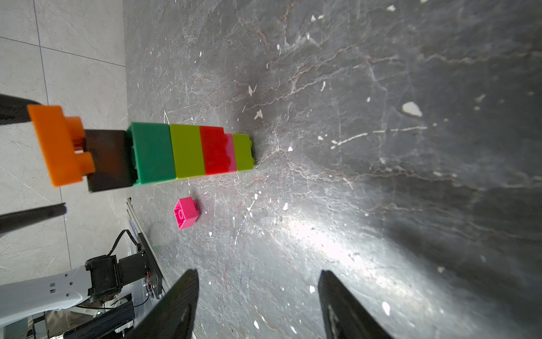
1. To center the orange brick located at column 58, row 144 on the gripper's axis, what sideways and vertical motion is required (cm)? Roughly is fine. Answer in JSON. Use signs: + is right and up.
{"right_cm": -9, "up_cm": 6}
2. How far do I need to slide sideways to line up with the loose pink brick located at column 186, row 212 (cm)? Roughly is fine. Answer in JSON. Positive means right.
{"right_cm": -11}
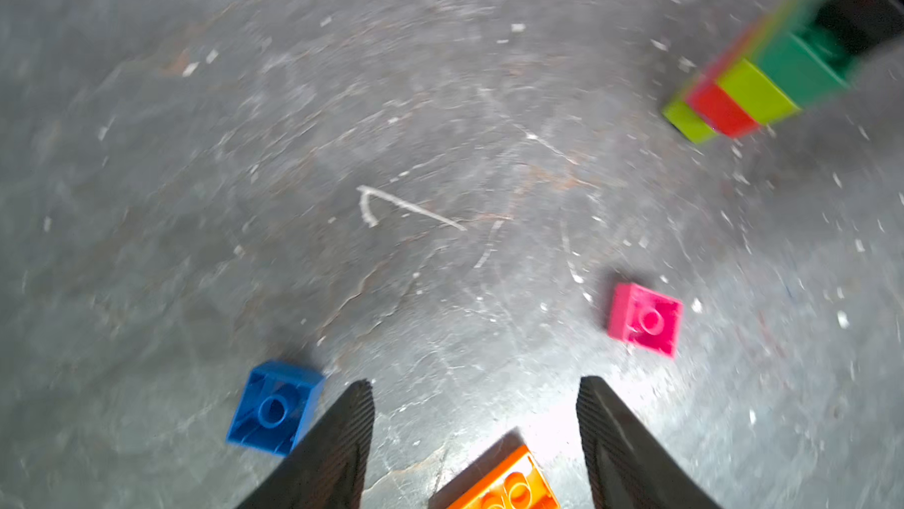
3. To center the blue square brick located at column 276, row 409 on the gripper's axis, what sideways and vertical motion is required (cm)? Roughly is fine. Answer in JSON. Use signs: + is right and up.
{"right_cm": -10, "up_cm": -7}
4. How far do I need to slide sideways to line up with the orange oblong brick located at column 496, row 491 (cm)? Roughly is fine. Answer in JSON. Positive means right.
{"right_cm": 1}
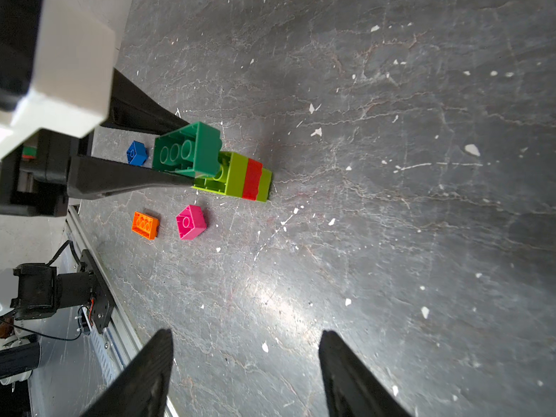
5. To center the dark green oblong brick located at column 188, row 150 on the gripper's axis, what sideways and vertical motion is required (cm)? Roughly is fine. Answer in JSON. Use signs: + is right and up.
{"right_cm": -5, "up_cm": 4}
